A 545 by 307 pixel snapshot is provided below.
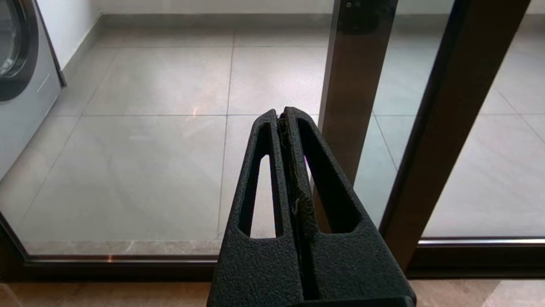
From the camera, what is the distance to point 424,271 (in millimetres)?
914

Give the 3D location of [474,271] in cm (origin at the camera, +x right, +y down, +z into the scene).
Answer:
(46.7, 27.4, 91.2)

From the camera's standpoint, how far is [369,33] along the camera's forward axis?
51.4cm

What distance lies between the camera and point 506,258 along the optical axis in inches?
34.89

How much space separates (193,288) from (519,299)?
0.76 m

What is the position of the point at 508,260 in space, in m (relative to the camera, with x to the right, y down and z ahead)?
(0.530, 0.240, 0.889)

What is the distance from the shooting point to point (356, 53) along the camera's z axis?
53.8 centimetres

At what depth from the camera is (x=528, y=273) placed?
91.8 centimetres

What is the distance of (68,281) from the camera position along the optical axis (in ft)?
3.08

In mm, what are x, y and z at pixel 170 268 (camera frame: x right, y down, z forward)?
(-255, 283, 925)

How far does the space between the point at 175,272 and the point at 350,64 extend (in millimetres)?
669

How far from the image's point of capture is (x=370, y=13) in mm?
494

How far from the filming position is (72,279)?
3.087 ft

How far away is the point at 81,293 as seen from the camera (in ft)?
3.00

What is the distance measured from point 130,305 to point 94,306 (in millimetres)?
87
